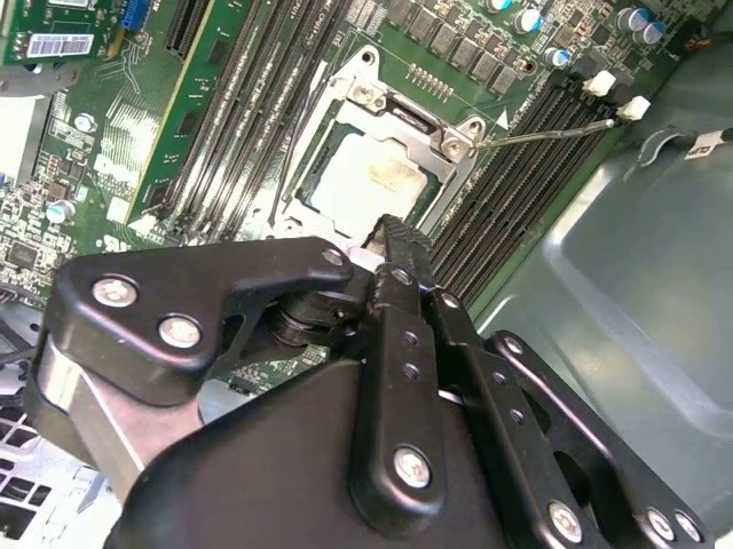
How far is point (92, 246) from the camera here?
0.221m

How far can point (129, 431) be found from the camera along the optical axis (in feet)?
0.205

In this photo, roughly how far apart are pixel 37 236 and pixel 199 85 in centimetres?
11.8

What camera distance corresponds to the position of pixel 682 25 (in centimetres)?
18.8

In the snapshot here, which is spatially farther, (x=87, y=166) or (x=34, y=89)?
(x=87, y=166)

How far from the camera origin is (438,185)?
21.0 centimetres

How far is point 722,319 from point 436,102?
0.433 feet

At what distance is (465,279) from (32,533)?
0.242 meters

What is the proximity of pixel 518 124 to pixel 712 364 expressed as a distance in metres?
0.122

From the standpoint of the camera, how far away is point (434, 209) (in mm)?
219

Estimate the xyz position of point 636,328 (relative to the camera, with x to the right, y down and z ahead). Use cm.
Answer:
(9.8, 2.0, 16.3)

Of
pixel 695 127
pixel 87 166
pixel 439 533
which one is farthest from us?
pixel 87 166

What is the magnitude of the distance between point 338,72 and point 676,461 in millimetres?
181

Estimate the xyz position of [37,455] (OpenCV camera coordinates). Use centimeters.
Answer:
(-17.4, 9.8, 23.9)

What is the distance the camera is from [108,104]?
19.1 cm

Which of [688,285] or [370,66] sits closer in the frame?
[688,285]

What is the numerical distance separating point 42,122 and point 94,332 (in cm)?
17.7

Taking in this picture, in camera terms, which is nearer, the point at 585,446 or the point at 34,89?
the point at 585,446

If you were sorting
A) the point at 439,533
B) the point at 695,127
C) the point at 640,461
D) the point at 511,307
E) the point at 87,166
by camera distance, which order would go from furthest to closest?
the point at 511,307, the point at 87,166, the point at 695,127, the point at 640,461, the point at 439,533

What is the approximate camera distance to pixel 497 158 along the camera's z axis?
21.0 cm

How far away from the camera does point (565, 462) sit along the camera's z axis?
98 millimetres

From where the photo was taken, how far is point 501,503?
0.071 metres

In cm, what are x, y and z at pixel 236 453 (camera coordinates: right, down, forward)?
(-1.7, 2.4, 6.0)
